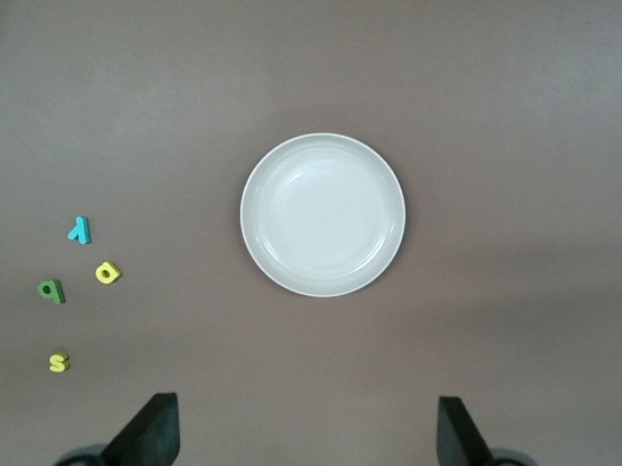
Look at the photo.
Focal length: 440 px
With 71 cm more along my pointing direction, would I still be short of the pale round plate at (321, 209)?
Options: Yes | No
No
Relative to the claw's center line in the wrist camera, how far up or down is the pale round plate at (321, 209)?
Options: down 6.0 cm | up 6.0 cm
up 6.0 cm
